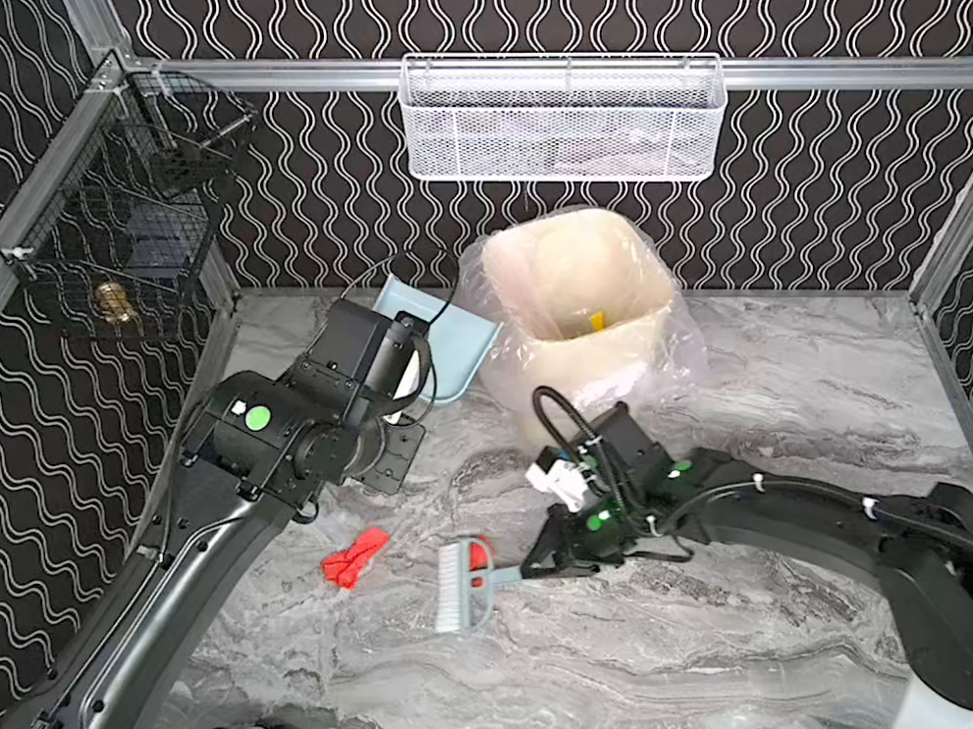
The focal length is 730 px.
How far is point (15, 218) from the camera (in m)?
0.75
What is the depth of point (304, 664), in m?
0.86
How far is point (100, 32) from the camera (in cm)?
88.7
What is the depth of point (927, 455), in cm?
103.9
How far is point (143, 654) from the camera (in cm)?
40.0
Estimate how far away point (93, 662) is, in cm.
39.5
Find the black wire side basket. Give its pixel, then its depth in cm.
(126, 231), 93.2 cm
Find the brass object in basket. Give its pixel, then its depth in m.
(114, 300), 0.832 m
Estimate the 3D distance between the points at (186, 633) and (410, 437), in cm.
24.2
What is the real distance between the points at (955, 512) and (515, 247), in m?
0.59
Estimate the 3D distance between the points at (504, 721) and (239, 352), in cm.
69.1
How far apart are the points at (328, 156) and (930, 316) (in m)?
1.02
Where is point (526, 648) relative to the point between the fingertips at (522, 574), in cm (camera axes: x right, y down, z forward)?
0.4, 9.7, 3.4
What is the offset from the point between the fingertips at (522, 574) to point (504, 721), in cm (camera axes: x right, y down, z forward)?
-2.1, 16.1, -1.3
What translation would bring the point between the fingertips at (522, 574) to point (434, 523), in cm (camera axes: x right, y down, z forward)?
-12.0, -2.9, 13.9
